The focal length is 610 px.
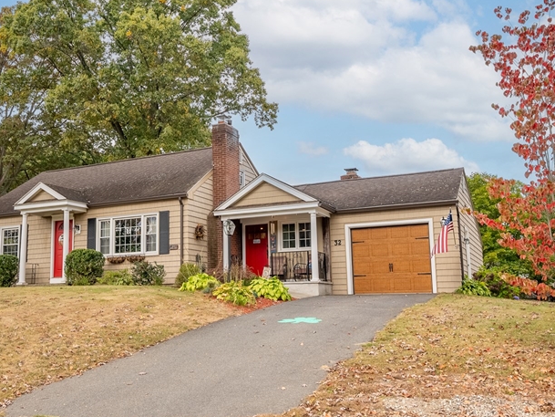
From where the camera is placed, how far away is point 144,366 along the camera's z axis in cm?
922

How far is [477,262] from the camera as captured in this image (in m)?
22.0

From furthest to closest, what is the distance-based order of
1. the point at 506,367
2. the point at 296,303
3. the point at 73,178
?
the point at 73,178, the point at 296,303, the point at 506,367

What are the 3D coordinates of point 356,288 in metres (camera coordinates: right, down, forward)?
(2.44, 2.50, 19.25)

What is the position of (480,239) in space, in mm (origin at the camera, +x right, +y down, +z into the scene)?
(7672, 1188, 24006)

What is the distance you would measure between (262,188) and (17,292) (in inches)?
309

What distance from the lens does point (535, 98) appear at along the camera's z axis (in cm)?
965

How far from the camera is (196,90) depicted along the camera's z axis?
28.3 metres

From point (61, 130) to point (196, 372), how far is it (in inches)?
1009

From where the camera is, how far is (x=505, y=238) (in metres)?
10.1

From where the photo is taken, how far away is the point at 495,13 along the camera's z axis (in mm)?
10092

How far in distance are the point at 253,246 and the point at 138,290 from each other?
5.39 meters

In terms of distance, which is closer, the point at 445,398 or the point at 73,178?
the point at 445,398

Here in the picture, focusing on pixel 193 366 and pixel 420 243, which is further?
pixel 420 243

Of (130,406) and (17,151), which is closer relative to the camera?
(130,406)

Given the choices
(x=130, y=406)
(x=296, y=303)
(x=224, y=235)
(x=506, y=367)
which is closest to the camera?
(x=130, y=406)

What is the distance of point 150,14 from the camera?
26.6 meters

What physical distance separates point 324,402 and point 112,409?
2513 millimetres

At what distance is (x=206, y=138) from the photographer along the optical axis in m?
29.7

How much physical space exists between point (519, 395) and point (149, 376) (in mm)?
4806

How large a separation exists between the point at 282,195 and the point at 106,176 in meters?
7.83

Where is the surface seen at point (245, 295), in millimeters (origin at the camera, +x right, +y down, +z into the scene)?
(-816, 2182, 15278)

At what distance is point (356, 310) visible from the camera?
14.1m
